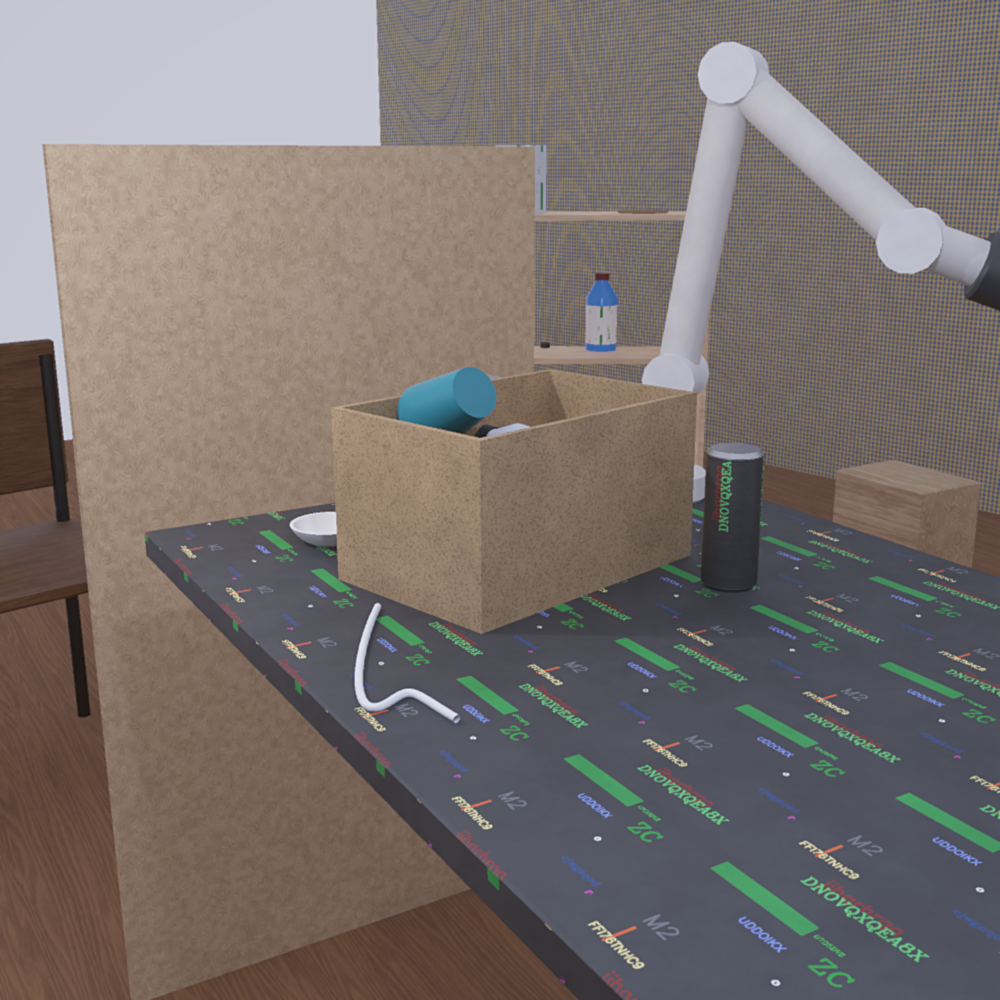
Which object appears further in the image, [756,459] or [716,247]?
[716,247]

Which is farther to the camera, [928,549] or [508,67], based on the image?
[508,67]

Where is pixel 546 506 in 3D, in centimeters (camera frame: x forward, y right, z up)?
(105.0, 4.1, -0.6)

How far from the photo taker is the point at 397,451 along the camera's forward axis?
3.458ft

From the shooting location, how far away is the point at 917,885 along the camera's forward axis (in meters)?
0.663

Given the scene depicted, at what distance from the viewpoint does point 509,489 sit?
1.011m

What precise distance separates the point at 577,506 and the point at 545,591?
0.271 feet

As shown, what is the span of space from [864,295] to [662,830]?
13.268 ft

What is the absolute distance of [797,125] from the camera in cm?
123.5

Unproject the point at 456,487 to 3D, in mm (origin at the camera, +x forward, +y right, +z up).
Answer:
(1007, -37, 11)

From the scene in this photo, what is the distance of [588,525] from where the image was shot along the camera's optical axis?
109.7cm

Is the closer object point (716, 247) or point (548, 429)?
point (548, 429)

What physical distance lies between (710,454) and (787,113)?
0.404 metres

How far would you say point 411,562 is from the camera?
1071 mm

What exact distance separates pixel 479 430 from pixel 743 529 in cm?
28.8

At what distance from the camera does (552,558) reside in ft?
3.507

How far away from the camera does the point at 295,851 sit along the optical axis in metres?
1.841

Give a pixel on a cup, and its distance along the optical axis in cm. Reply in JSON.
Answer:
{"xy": [449, 401], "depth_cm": 110.1}
